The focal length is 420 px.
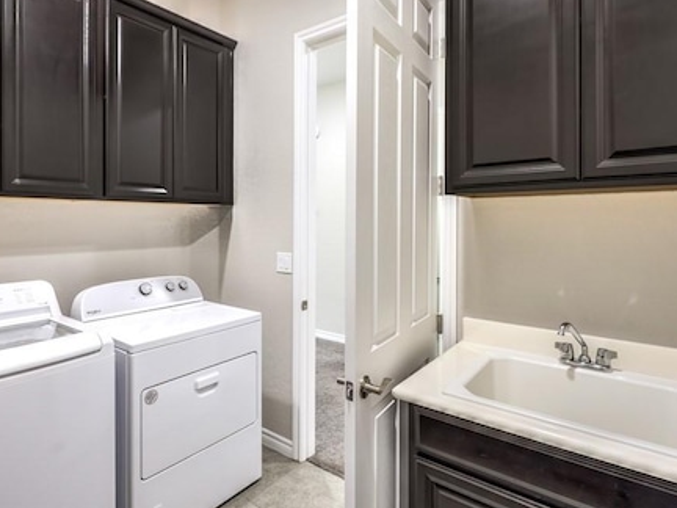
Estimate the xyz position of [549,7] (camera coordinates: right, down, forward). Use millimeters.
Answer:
(630, -751, 1302)

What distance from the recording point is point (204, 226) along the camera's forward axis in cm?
271

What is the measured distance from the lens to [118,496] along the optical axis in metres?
1.69

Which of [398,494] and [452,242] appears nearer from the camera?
[398,494]

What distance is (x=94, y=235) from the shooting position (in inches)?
86.6

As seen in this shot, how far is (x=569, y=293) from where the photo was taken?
1651 millimetres

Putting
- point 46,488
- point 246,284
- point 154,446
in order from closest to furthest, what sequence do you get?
1. point 46,488
2. point 154,446
3. point 246,284

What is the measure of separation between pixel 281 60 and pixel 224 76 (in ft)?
1.27

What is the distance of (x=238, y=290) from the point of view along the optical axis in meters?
2.61

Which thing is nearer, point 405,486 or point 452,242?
point 405,486

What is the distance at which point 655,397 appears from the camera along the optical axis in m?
1.45

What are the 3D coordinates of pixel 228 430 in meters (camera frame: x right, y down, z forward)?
(-0.53, 0.82, 2.00)

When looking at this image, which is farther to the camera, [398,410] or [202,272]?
[202,272]

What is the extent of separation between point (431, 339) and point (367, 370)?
2.08 ft

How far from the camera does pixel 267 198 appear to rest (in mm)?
2446

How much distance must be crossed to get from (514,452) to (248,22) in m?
2.52

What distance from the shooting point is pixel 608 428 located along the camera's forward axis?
1.51 metres

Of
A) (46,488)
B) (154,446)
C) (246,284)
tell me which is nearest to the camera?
(46,488)

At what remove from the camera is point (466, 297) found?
6.04ft

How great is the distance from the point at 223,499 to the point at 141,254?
4.50 ft

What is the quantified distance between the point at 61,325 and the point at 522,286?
1854 millimetres

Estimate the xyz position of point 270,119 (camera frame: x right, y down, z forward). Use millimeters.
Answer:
(-406, -784, 2390)

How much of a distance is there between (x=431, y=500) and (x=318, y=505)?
3.15 ft
